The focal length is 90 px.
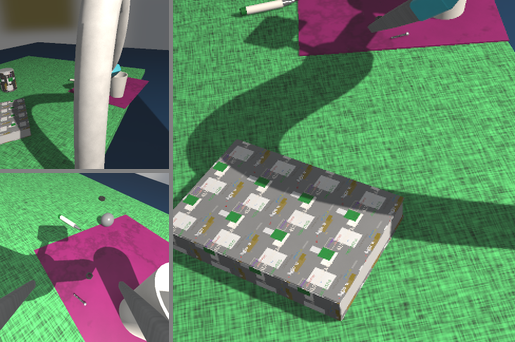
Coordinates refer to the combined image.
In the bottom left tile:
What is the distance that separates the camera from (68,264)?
0.671 feet

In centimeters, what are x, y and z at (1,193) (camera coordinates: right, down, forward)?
(-30.9, -23.8, 34.5)

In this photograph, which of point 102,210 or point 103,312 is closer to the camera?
point 103,312

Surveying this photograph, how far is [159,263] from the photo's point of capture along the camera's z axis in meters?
0.240

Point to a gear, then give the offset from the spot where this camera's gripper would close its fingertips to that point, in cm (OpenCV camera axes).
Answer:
(101, 198), offset (8.5, -28.7, 28.2)

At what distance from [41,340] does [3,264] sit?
0.513 ft

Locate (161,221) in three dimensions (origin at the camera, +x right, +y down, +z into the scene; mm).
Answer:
(302, -142, 375)

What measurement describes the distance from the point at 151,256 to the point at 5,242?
0.367 metres

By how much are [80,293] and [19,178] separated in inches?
23.69

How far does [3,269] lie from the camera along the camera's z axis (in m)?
0.182

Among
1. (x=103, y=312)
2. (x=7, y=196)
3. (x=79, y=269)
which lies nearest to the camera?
(x=103, y=312)

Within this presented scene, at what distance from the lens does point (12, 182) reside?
0.412m

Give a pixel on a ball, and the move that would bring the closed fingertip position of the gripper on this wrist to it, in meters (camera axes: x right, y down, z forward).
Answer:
(107, 219), offset (0.077, -0.143, 0.149)

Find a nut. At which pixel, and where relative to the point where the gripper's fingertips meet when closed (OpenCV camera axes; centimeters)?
(89, 274), offset (2.2, -0.1, 7.1)

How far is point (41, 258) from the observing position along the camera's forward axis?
20.5 centimetres

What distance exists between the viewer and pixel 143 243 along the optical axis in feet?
0.912

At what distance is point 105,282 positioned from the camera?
0.628 feet

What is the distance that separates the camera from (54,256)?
8.36 inches

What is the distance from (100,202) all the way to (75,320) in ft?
1.416

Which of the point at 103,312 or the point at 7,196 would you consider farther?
the point at 7,196

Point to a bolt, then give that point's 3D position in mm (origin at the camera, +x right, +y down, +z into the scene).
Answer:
(80, 299), at (-8, 74, 163)

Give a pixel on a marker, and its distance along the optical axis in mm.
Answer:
(68, 222), 276 mm
